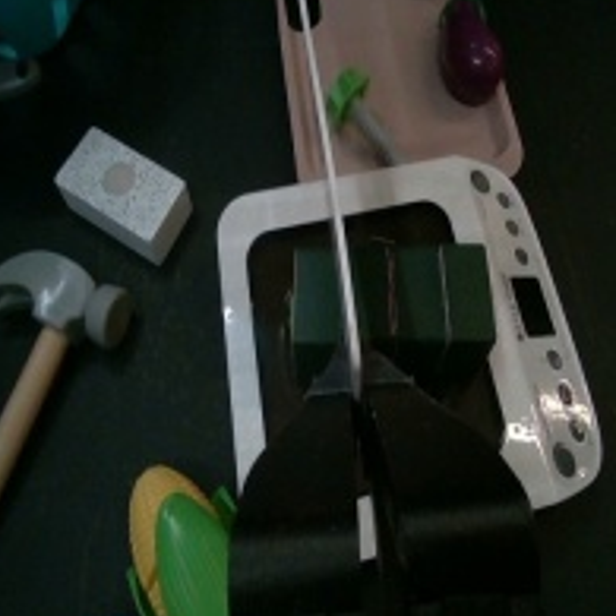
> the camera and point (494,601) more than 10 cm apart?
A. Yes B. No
B
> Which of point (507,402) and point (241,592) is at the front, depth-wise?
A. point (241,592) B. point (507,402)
A
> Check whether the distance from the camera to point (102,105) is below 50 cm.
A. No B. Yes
B
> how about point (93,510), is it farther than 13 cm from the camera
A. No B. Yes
B
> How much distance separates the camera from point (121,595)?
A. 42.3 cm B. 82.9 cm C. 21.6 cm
C
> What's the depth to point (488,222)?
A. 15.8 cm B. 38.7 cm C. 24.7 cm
C
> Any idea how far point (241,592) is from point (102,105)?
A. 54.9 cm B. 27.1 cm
B
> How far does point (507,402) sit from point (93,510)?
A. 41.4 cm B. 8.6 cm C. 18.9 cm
C
